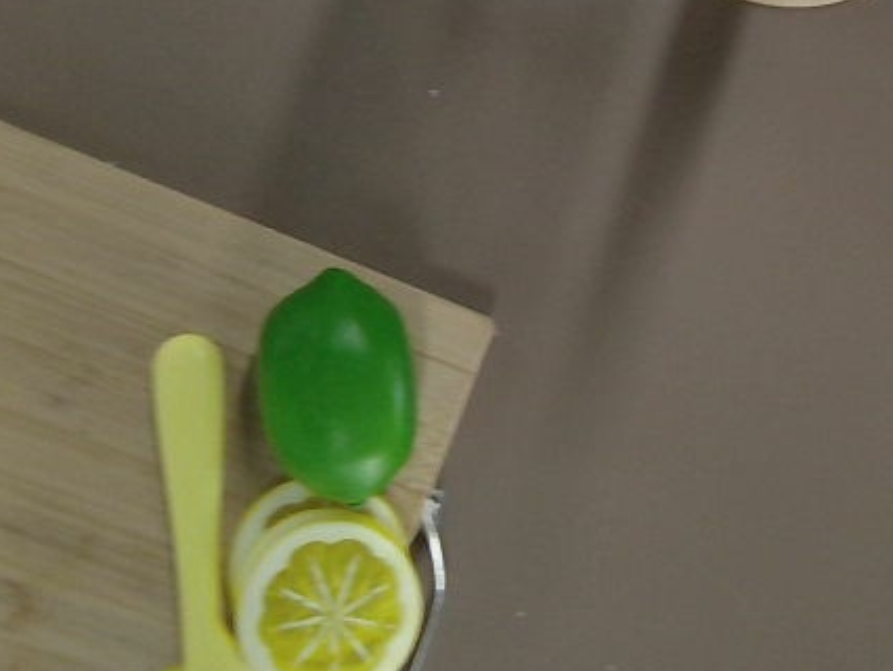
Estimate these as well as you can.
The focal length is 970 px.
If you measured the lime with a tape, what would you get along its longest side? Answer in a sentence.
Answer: The length of the lime is about 7.1 centimeters.
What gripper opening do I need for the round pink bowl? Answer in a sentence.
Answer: I can't find the round pink bowl in this picture.
